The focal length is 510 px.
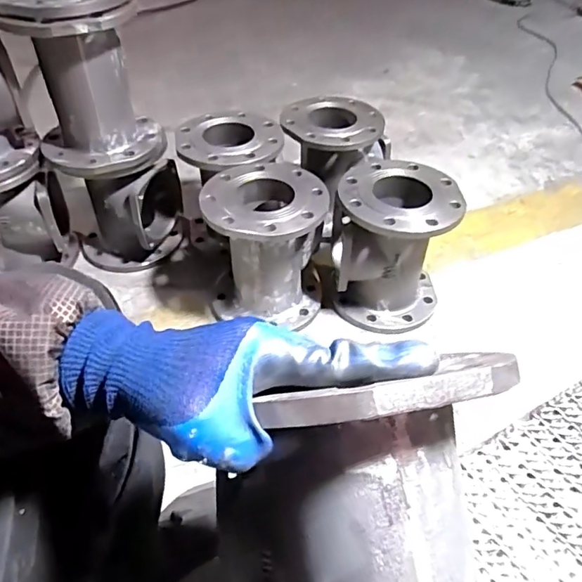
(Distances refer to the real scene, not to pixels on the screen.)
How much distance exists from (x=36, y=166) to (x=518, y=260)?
1.018m

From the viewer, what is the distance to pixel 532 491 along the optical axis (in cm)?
55.5

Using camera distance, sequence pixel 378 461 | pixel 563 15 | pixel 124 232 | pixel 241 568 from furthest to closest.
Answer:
pixel 563 15
pixel 124 232
pixel 241 568
pixel 378 461

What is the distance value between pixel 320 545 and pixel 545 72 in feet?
7.000

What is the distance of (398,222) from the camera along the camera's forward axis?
2.712ft

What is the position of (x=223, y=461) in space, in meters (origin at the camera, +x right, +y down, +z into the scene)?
(-0.034, 0.084, 0.253)

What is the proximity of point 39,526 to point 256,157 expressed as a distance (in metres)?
0.757

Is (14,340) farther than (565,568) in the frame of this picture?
No

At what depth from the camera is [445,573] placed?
29.1cm

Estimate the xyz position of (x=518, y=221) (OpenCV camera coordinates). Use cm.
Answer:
(55.3, -16.8, 124.5)

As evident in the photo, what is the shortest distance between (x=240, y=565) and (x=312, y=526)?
0.103 metres

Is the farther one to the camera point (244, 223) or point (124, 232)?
point (124, 232)

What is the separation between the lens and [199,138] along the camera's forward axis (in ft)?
3.360

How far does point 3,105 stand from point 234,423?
811 mm

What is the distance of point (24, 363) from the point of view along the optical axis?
0.831ft

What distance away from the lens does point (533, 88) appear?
5.989 feet

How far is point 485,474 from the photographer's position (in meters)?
0.566

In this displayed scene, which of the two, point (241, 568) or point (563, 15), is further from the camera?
point (563, 15)

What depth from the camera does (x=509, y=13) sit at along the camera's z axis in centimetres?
241.7

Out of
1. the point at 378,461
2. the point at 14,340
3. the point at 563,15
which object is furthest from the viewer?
the point at 563,15

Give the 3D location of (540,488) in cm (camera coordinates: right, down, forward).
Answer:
(27.1, 21.5, 55.7)

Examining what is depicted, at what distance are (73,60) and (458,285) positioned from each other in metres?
0.829

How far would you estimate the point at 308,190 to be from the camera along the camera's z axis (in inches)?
34.90
